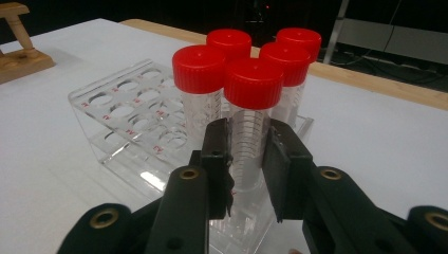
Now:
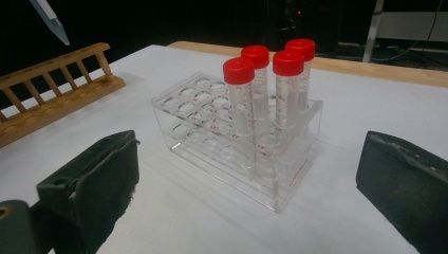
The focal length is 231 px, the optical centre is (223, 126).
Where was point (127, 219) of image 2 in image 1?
out of view
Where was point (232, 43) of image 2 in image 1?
[199, 29]
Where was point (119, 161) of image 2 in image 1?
on the gripper
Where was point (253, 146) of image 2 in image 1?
hidden
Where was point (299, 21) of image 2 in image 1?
[267, 16]
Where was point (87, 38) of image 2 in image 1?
out of view
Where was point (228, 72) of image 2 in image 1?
[182, 70]
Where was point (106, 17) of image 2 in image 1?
out of view
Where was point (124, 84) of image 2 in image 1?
[52, 63]
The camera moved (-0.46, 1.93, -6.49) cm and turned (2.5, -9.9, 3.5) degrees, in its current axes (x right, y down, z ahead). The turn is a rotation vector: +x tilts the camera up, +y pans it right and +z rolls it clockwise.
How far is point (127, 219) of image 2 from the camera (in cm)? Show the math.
Match in image 1: out of view, so can't triangulate
Estimated depth ≈ 21.8 cm
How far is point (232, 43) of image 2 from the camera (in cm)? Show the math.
Match in image 1: (199, 29)
Lens distortion: small
With the camera's turn undone = (199, 29) rotated by (-2.5, 9.9, -3.5) degrees = (234, 42)
Parallax in x = 234 - 232 = 2 px, too small to triangulate
Estimated depth ≈ 167.8 cm
